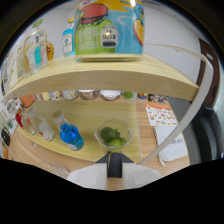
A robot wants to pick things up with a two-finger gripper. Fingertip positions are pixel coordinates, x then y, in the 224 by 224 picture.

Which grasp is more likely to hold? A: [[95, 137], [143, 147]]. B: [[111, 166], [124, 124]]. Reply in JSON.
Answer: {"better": "B", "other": "blocked"}

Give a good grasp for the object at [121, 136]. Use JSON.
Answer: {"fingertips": [[87, 137], [136, 132]]}

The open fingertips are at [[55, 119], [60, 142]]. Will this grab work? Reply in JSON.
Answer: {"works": true}

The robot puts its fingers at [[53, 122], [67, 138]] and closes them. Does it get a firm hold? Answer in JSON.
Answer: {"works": true}

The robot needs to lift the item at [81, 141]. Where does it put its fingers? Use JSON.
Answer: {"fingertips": [[57, 135], [73, 120]]}

